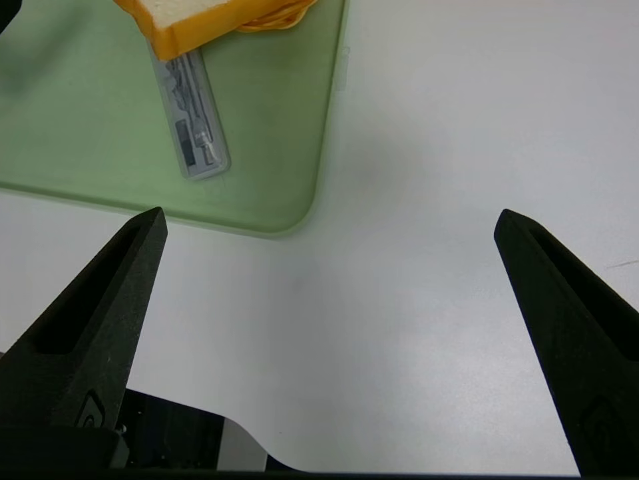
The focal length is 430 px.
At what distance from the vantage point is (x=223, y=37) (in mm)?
319

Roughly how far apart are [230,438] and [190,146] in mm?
245

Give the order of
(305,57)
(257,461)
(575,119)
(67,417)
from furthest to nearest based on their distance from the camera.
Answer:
(257,461) > (305,57) > (575,119) > (67,417)

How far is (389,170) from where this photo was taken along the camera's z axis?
0.992 ft

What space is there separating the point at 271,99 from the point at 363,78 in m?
0.068

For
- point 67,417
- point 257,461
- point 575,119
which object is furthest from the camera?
point 257,461

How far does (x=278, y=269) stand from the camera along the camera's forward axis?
0.316 meters

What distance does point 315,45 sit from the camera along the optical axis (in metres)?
0.308

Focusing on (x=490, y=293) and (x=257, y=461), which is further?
(x=257, y=461)

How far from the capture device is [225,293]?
0.323 metres

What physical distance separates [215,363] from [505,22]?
12.30 inches

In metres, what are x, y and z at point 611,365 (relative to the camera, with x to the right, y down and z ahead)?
(0.047, 0.020, 0.073)

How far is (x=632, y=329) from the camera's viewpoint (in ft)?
0.260

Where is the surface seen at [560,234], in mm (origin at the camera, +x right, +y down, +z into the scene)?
(153, -4, 285)

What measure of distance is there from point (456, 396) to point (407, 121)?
0.620ft

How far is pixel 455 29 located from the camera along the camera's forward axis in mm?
295

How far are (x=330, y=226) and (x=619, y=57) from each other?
0.682ft

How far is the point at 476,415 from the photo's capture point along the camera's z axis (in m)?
0.294

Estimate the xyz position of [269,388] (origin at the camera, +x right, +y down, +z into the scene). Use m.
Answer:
(-0.038, 0.110, 0.318)

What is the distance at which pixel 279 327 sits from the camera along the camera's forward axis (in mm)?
316

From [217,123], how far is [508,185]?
0.205 m

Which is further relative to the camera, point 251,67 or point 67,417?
point 251,67
